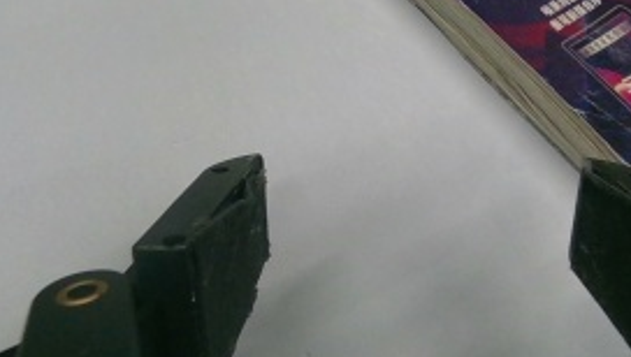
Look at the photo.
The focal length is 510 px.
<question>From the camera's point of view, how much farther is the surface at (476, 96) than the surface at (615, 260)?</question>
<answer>0.073 metres</answer>
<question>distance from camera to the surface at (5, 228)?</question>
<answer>0.125 metres</answer>
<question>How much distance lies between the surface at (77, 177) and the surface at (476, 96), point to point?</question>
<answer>0.113 metres</answer>
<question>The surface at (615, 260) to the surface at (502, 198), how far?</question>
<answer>0.053 metres</answer>
